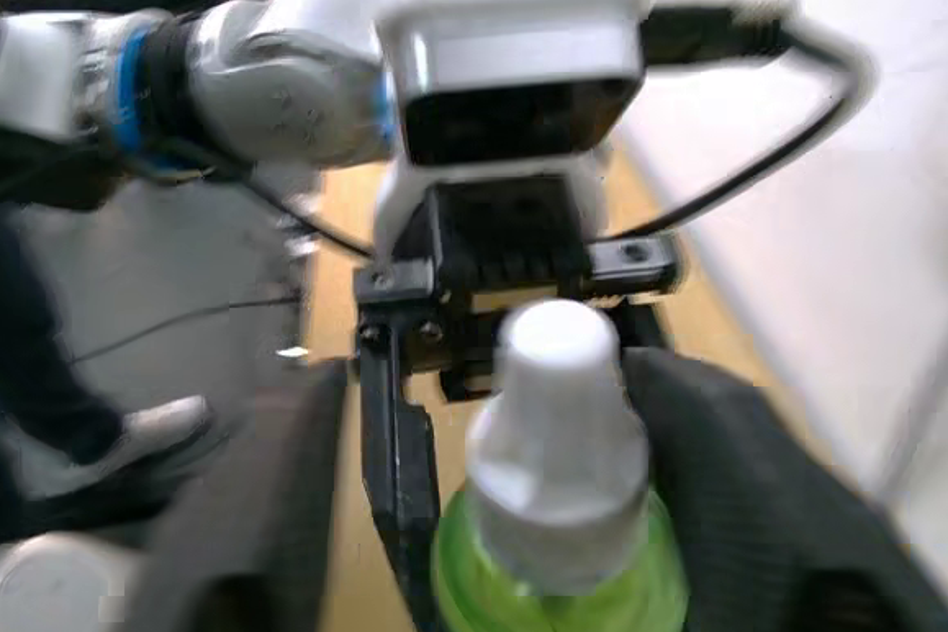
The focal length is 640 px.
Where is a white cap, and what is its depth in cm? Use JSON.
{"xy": [557, 446], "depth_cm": 7.7}
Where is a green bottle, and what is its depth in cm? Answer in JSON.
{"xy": [557, 570], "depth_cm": 8.3}
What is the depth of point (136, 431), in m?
1.074
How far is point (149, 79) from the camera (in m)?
0.246
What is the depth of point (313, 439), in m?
0.077
